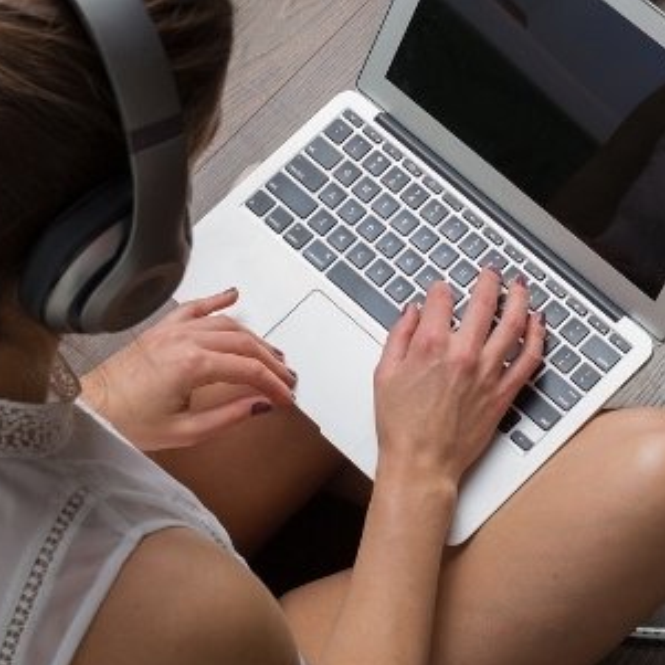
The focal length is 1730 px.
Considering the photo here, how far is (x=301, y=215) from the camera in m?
1.33

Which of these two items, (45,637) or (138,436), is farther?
(138,436)

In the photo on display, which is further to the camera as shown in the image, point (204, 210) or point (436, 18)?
point (204, 210)

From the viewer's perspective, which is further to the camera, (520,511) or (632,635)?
(632,635)

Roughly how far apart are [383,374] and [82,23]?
537 mm

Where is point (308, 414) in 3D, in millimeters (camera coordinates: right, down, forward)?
(-18, 60, 1270)

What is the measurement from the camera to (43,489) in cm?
86

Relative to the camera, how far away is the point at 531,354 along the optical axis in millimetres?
1230

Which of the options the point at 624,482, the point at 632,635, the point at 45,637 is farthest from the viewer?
the point at 632,635

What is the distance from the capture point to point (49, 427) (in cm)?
88

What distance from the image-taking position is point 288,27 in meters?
1.66

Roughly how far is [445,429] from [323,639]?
0.18 metres

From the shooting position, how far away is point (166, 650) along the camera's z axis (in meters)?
0.83

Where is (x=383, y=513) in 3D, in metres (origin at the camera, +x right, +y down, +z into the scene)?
(0.03, 0.12, 1.14)

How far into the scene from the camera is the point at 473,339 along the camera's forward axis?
122 centimetres

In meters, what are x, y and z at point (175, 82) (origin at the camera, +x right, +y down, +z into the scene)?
(-0.07, -0.11, 0.75)

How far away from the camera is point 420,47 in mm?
1304

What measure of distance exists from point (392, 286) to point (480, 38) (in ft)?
0.63

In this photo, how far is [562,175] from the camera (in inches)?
50.2

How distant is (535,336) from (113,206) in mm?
544

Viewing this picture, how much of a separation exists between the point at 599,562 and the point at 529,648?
78 millimetres

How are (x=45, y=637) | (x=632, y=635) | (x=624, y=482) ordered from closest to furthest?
1. (x=45, y=637)
2. (x=624, y=482)
3. (x=632, y=635)

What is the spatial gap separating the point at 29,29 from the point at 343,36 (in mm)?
960
